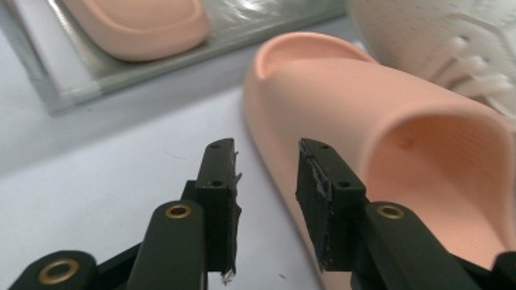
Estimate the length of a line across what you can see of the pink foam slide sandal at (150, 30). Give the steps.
Physical size ≈ 9.0 cm
Edges: (85, 30), (208, 30)
Size in pixels = 208 − 85 = 123 px
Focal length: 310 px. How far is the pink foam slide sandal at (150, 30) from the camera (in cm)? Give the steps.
Depth = focal length × physical size ÷ size in pixels = 310 × 9.0 ÷ 123 = 22.7 cm
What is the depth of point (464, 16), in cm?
15.3
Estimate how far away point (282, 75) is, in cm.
16.6
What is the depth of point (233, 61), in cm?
24.6
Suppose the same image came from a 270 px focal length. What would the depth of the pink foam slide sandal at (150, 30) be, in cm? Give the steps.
Depth = focal length × physical size ÷ size in pixels = 270 × 9.0 ÷ 123 = 19.8 cm
